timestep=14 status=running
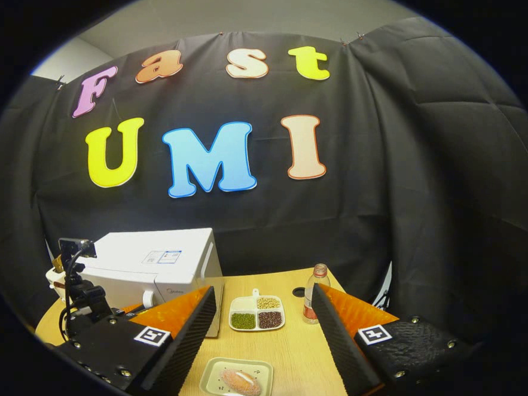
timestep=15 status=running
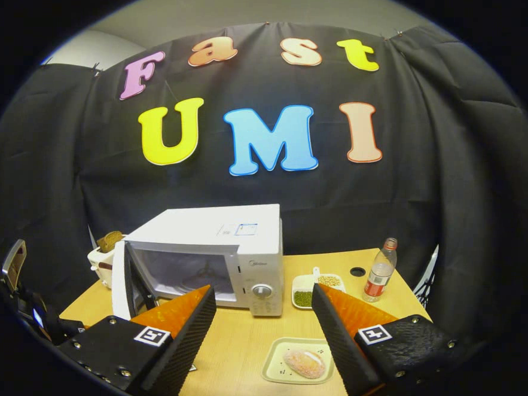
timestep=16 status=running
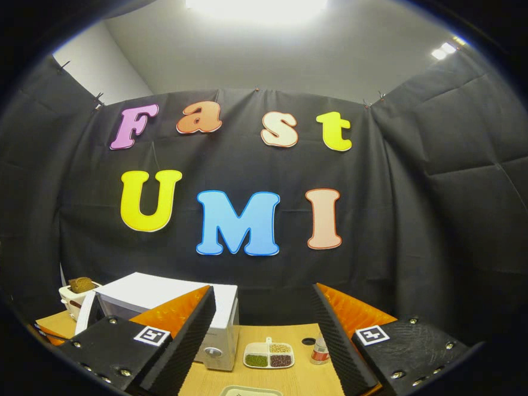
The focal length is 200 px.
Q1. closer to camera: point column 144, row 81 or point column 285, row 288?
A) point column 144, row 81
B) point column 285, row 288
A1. B

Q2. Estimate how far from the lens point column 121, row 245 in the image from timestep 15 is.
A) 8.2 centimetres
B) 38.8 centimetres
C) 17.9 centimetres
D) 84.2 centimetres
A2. B

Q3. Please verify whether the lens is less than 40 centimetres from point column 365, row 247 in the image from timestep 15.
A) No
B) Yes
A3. A

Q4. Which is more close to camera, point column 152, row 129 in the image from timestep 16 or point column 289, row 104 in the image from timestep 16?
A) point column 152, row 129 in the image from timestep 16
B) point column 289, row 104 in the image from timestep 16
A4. A

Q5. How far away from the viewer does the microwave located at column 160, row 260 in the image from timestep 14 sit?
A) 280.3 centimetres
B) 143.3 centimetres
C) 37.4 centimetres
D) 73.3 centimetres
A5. C

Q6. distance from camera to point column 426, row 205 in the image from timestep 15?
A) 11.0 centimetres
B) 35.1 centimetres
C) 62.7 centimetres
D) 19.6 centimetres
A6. C

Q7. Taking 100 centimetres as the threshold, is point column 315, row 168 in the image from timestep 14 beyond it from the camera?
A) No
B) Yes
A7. A

